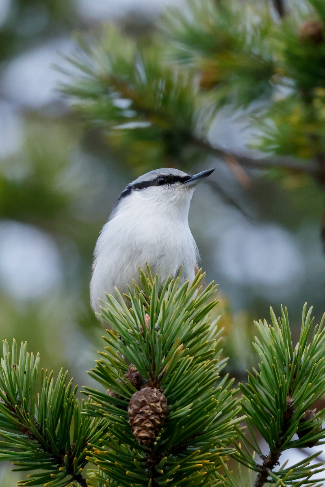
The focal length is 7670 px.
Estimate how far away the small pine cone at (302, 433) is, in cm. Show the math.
Edges: (310, 409), (310, 447)
True span: about 2.3 cm
Apparent span = 447 - 409 = 38 px
Depth = focal length * true span / apparent span = 7670 * 2.3 / 38 = 464.2 cm
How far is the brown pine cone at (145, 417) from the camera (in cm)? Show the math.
Edges: (148, 387), (148, 447)
True span: about 3.6 cm
Apparent span = 447 - 387 = 60 px
Depth = focal length * true span / apparent span = 7670 * 3.6 / 60 = 460.2 cm
